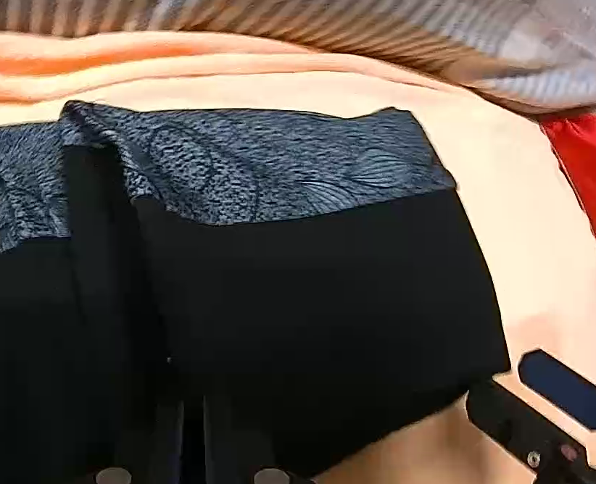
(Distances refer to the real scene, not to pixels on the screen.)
- How far from point column 218, row 448 is point column 481, row 209?
- 315 mm
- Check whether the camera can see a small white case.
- No
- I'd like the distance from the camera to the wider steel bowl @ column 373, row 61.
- Not found
